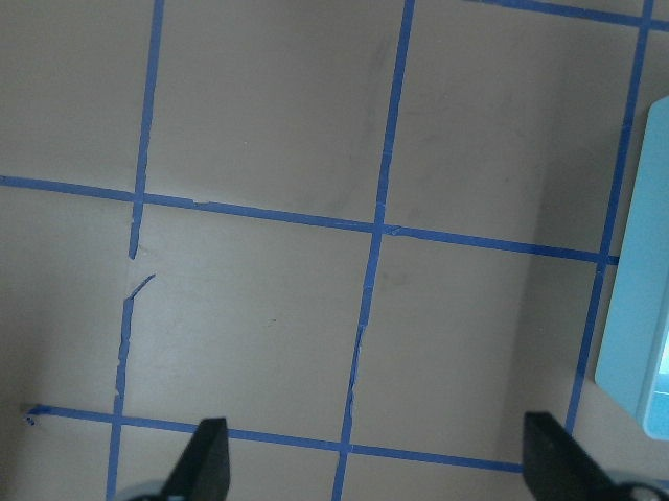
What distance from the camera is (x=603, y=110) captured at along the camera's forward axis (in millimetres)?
492

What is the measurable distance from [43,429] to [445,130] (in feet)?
1.750

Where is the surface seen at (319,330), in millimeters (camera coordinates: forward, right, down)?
(514, -18, 85)

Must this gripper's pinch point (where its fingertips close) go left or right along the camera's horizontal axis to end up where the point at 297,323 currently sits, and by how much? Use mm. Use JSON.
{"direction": "left", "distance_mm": 53}

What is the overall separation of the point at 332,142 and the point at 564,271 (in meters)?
0.277

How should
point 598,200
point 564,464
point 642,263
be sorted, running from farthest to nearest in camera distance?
point 598,200, point 642,263, point 564,464

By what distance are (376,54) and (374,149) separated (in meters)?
0.093

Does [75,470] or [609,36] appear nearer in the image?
[609,36]

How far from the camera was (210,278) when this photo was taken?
0.507 meters

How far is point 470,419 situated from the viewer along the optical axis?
52.7cm

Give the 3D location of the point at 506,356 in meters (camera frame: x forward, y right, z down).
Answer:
(0.520, 0.181, 0.113)

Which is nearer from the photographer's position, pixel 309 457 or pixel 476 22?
pixel 476 22

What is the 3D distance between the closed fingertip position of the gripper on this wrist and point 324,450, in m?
0.403

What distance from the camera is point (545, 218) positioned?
504 millimetres

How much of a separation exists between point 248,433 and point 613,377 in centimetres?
38.2

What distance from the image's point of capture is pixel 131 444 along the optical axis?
20.76 inches

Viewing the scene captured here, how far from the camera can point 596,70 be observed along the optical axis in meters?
0.487

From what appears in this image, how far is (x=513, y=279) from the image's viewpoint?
1.675 ft

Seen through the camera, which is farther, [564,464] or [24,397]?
[24,397]

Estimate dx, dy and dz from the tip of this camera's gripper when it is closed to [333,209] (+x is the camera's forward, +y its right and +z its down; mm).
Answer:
(340, -15, -100)

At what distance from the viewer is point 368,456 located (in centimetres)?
53.1

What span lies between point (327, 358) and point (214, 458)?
0.393 m

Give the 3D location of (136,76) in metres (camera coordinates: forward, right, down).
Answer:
(0.484, -0.200, -0.174)

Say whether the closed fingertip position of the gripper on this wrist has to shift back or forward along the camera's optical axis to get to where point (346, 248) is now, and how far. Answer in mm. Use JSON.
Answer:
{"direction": "forward", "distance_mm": 345}

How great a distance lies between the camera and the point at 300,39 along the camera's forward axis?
0.481m

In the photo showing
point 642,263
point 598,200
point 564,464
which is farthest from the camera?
point 598,200

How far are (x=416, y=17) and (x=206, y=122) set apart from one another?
23.3cm
